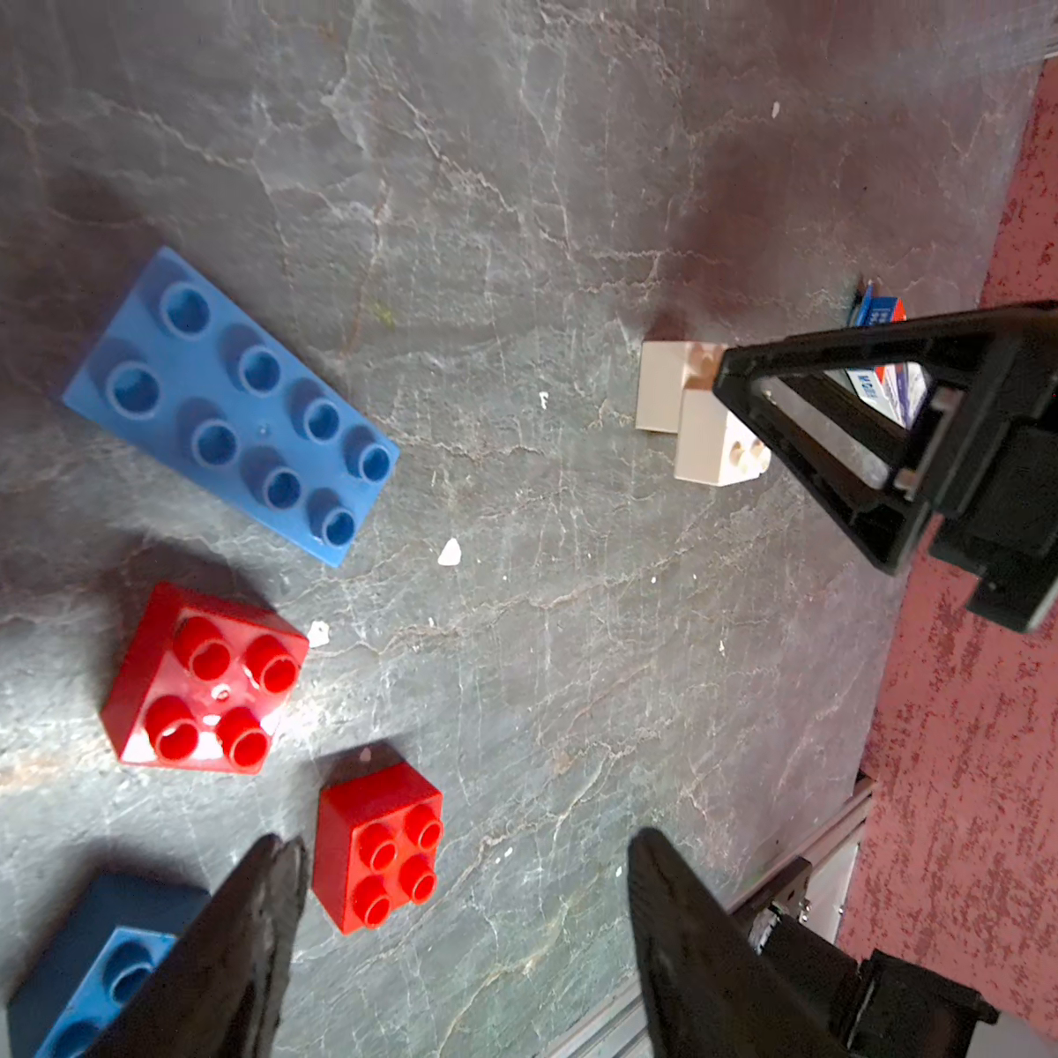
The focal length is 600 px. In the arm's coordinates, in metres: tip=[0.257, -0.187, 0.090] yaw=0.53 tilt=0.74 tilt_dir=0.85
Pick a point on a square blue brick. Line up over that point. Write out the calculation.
Square blue brick: pixel (133, 916)
Going straight down, the gripper lands at: (289, 702)
Error right in the picture: about -0.038 m
Error up in the picture: about -0.037 m
Picture right, in the arm's axes = (cos(yaw), sin(yaw)) = (cos(0.53), sin(0.53)) = (0.863, 0.506)
Picture up, in the arm's axes = (-sin(yaw), cos(yaw)) = (-0.506, 0.863)
Move = error right * picture right + error up * picture up = -0.038 * (0.863, 0.506) + (-0.037) * (-0.506, 0.863) = (-0.014, -0.051) m
Target = tip + move = (0.257, -0.187) + (-0.014, -0.051) = (0.243, -0.238) m
Distance to move = sqrt((-0.014)^2 + (-0.051)^2) = 0.053 m
Lined up already (within 0.02 m)? 0.053 >= 0.02, so no
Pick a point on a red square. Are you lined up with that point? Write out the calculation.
Red square: pixel (210, 670)
Going straight down, the gripper lands at: (289, 702)
Error right in the picture: about -0.018 m
Error up in the picture: about 0.015 m
Picture right, in the arm's axes = (cos(yaw), sin(yaw)) = (cos(0.53), sin(0.53)) = (0.863, 0.506)
Picture up, in the arm's axes = (-sin(yaw), cos(yaw)) = (-0.506, 0.863)
Move = error right * picture right + error up * picture up = -0.018 * (0.863, 0.506) + 0.015 * (-0.506, 0.863) = (-0.023, 0.004) m
Target = tip + move = (0.257, -0.187) + (-0.023, 0.004) = (0.234, -0.183) m
Distance to move = sqrt((-0.023)^2 + 0.004^2) = 0.023 m
Lined up (within 0.02 m)? 0.023 >= 0.02, so no
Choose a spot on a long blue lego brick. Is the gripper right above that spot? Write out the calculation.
Long blue lego brick: pixel (186, 380)
Going straight down, the gripper lands at: (289, 702)
Error right in the picture: about -0.016 m
Error up in the picture: about 0.070 m
Picture right, in the arm's axes = (cos(yaw), sin(yaw)) = (cos(0.53), sin(0.53)) = (0.863, 0.506)
Picture up, in the arm's axes = (-sin(yaw), cos(yaw)) = (-0.506, 0.863)
Move = error right * picture right + error up * picture up = -0.016 * (0.863, 0.506) + 0.070 * (-0.506, 0.863) = (-0.049, 0.052) m
Target = tip + move = (0.257, -0.187) + (-0.049, 0.052) = (0.208, -0.135) m
Distance to move = sqrt((-0.049)^2 + 0.052^2) = 0.071 m
Lined up (within 0.02 m)? 0.071 >= 0.02, so no
